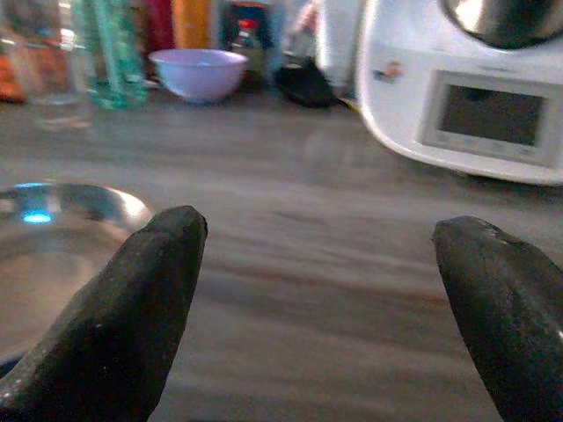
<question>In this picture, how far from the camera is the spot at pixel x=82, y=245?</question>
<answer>about 209 mm</answer>
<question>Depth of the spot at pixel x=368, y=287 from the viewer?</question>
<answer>about 209 mm</answer>
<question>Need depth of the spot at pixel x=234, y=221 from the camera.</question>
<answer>about 260 mm</answer>
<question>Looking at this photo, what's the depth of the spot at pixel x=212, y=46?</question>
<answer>about 612 mm</answer>
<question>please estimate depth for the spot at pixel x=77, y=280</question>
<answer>about 190 mm</answer>
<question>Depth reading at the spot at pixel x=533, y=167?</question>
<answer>about 312 mm</answer>
